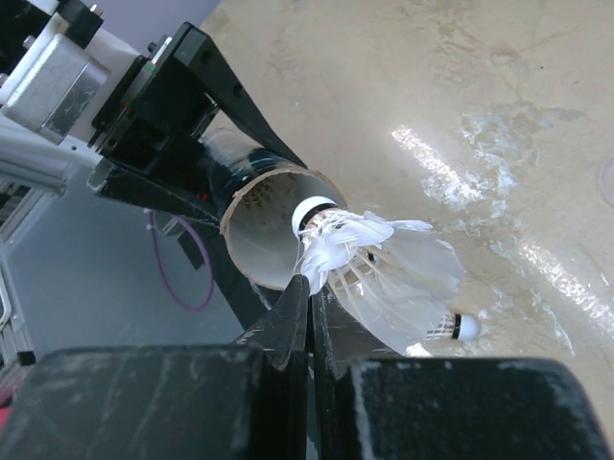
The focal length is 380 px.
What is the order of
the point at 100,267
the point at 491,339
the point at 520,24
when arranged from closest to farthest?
1. the point at 491,339
2. the point at 520,24
3. the point at 100,267

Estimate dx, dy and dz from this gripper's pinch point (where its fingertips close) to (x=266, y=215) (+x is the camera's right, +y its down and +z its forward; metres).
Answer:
(-0.026, -0.030, 0.068)

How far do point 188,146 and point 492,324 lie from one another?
1.089 ft

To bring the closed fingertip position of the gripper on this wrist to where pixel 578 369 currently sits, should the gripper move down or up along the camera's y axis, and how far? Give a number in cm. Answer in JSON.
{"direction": "down", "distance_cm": 10.5}

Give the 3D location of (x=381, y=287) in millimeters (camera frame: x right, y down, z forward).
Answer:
(30, 23, 169)

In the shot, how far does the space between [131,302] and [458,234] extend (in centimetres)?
49.9

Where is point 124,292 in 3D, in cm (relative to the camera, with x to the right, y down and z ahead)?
(-31.1, 9.3, 61.2)

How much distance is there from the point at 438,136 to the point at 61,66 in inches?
15.13

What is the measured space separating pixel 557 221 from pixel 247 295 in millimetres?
370

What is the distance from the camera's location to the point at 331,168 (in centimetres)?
49.6

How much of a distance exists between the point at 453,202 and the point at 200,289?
361mm

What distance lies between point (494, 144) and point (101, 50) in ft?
1.25

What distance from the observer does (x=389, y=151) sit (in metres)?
0.47

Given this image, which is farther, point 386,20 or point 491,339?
point 386,20

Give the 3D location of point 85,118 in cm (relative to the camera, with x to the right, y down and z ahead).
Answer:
(-12.7, -6.5, 20.7)

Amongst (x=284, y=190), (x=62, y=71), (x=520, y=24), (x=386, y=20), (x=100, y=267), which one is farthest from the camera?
(x=100, y=267)

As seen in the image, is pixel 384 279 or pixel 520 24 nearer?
pixel 384 279

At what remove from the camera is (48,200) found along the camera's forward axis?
2.486 feet

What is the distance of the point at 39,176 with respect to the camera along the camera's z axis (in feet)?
2.30

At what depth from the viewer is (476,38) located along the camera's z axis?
444 mm

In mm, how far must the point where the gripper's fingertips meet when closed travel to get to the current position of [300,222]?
35

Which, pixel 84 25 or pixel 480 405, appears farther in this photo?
pixel 84 25

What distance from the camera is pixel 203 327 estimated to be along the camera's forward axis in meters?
0.53

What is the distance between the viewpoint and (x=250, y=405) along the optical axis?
3.5 cm

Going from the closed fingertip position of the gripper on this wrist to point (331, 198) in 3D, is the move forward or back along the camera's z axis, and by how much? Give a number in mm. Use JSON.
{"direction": "forward", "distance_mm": 49}

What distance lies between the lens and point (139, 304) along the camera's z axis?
0.59 meters

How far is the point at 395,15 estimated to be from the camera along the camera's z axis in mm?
497
